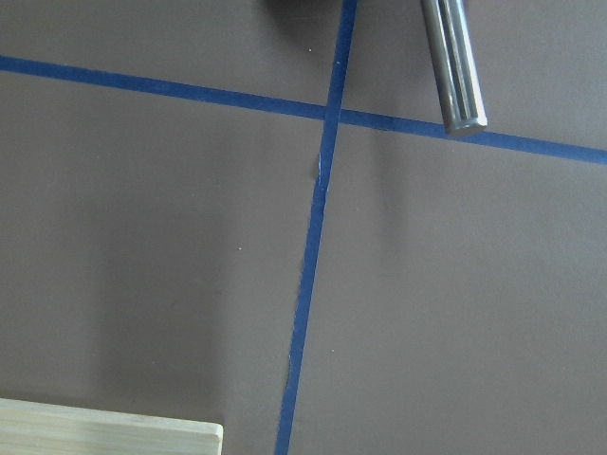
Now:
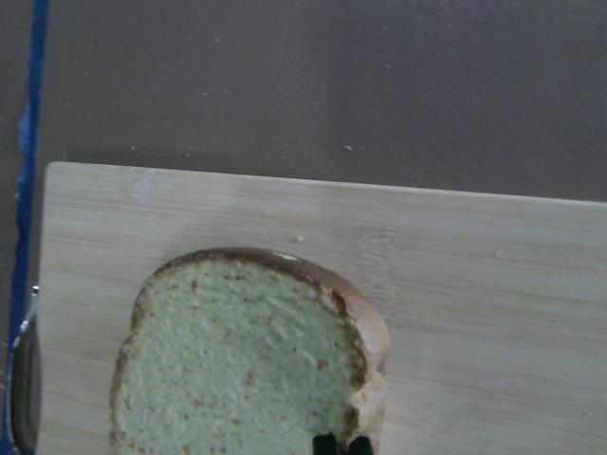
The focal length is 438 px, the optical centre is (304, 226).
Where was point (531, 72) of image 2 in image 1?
[68, 336]
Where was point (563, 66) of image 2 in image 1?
[85, 335]
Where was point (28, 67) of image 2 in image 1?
out of view
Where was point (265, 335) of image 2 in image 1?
out of view
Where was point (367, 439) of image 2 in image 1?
out of view
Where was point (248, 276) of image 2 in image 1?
out of view
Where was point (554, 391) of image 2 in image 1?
out of view
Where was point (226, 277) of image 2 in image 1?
out of view
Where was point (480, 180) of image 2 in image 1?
[41, 394]
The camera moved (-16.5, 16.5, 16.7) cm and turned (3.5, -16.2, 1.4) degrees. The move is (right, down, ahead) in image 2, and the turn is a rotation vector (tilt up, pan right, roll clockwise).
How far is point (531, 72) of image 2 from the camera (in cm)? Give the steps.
Same point in image 1: (68, 336)
Lens distortion: small
Without the rotation = (68, 336) rotated by (-3.5, 16.2, -1.4) degrees = (210, 356)
Disparity in x = 210 - 531 = -321 px
Pixels from centre = 210 - 304 = -94 px
Depth = (focal length * move right - pixels from centre * move ahead) / disparity = (438 * (-16.5) - (-94) * 16.7) / (-321) = (-7227 - (-1569.8)) / (-321) = -5657.2 / (-321) = 17.6 cm
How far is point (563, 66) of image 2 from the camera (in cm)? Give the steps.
Same point in image 1: (85, 335)
Lens distortion: small
Without the rotation = (85, 335) rotated by (-3.5, 16.2, -1.4) degrees = (224, 356)
Disparity in x = 224 - 563 = -339 px
Pixels from centre = 224 - 304 = -80 px
Depth = (focal length * move right - pixels from centre * move ahead) / disparity = (438 * (-16.5) - (-80) * 16.7) / (-339) = (-7227 - (-1336)) / (-339) = -5891 / (-339) = 17.4 cm
